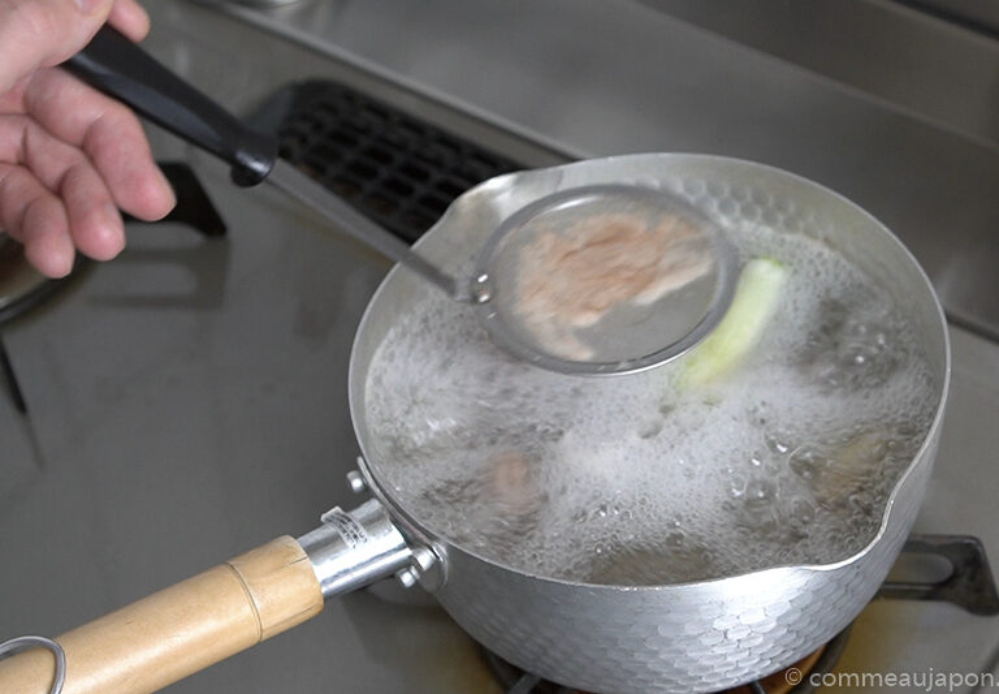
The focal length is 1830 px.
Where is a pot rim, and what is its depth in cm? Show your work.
Pixel: (680, 585)
Endpoints: (358, 439), (946, 366)
Span in the image = √((946 − 358)² + (439 − 366)²) = 593 px
True span ≈ 18.2 cm
Distance = focal length × true span / span in the image = 1830 × 18.2 / 593 = 56.2 cm
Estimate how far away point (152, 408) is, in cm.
72.4
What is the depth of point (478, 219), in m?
0.68
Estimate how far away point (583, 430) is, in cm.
63.7
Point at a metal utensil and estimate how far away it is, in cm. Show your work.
Pixel: (502, 287)
Endpoints: (70, 68), (716, 323)
Span in the image = √((716 − 70)² + (323 − 68)²) = 695 px
True span ≈ 24.7 cm
Distance = focal length × true span / span in the image = 1830 × 24.7 / 695 = 65.0 cm
